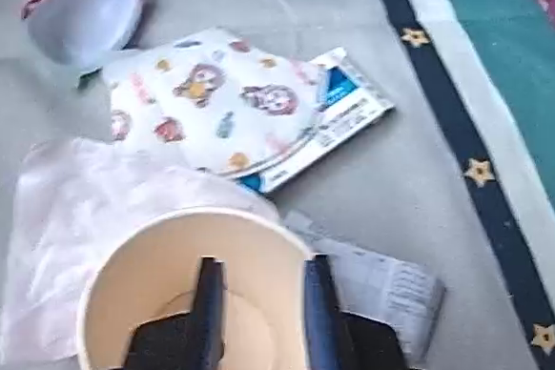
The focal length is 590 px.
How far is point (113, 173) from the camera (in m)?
0.235
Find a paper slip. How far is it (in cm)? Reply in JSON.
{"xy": [397, 295], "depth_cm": 23.4}
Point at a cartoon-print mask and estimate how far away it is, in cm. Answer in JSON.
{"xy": [205, 103], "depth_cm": 27.4}
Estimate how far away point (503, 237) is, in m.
0.264
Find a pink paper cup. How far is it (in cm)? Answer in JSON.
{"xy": [142, 295], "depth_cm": 15.2}
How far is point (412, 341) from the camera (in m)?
0.225
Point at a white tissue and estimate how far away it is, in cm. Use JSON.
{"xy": [54, 235], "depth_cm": 21.7}
